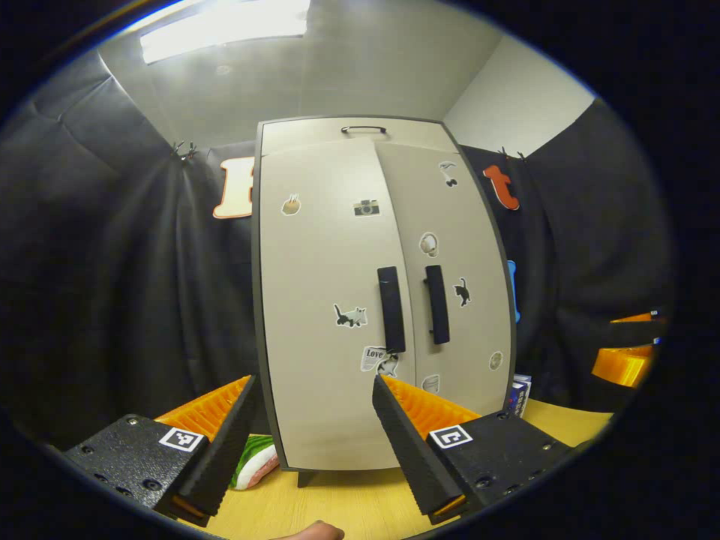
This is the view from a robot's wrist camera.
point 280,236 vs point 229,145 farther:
Point 229,145.
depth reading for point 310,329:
37.6 cm.
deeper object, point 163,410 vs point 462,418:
Point 163,410.
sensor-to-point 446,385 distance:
38.7 cm.
